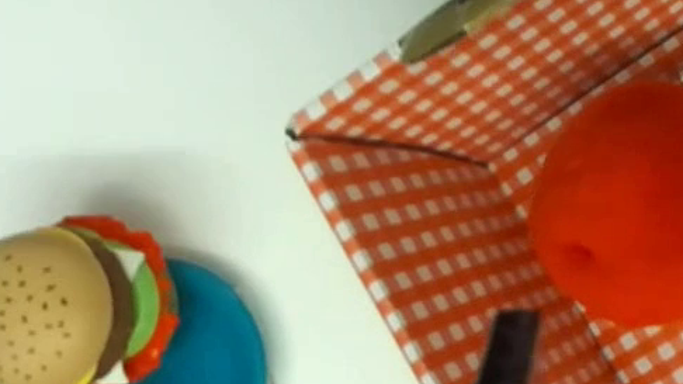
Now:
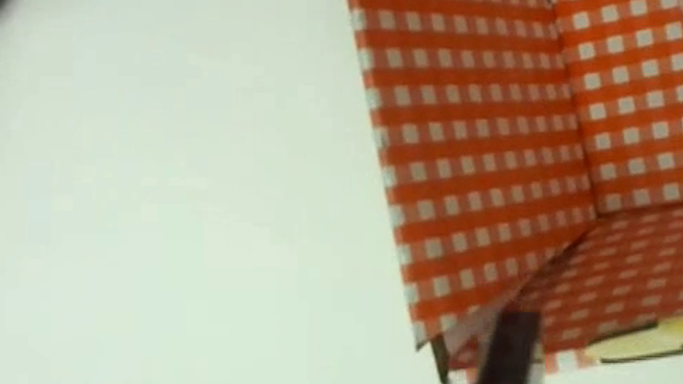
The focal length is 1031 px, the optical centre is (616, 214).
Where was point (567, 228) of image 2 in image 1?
out of view
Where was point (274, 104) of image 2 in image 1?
out of view
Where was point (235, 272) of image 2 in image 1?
out of view
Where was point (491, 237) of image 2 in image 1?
out of view
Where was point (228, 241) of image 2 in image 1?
out of view
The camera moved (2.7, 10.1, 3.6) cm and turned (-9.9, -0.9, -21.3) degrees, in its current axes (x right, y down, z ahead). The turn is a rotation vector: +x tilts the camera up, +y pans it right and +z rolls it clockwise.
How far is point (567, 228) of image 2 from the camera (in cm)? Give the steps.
Same point in image 1: out of view, so can't triangulate
Estimated depth ≈ 33.7 cm
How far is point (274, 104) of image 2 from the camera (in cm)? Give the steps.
Same point in image 1: out of view, so can't triangulate
Estimated depth ≈ 42.2 cm
